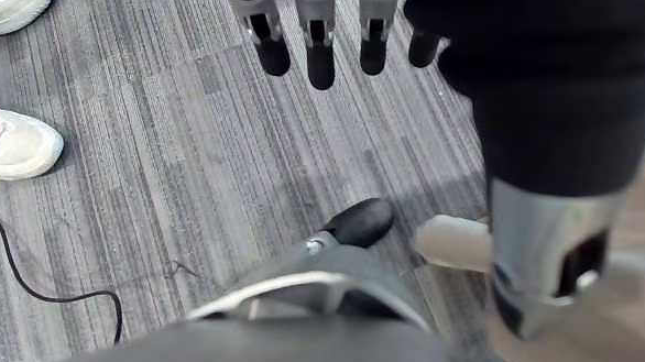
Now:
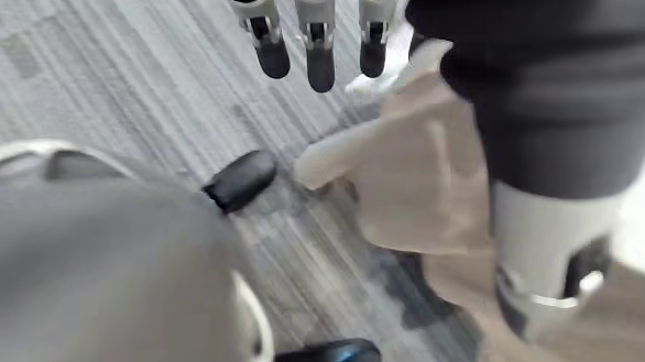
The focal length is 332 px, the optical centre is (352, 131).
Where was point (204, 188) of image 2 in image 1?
[327, 229]
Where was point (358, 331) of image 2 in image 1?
out of view
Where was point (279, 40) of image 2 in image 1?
on the gripper
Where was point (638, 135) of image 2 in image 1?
on the gripper
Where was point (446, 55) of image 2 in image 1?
on the gripper
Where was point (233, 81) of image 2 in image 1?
[373, 128]
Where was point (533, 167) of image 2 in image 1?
on the gripper
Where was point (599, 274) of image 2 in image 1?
on the gripper
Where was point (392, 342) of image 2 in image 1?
out of view
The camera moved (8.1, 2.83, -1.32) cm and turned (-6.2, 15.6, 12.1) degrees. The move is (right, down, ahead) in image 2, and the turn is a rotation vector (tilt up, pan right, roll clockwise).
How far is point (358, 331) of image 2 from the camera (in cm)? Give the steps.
Match in image 1: out of view, so can't triangulate
Estimated depth ≈ 59.6 cm
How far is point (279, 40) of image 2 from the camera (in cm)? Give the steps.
Match in image 1: it moves with the camera, so can't triangulate
Estimated depth ≈ 15.6 cm
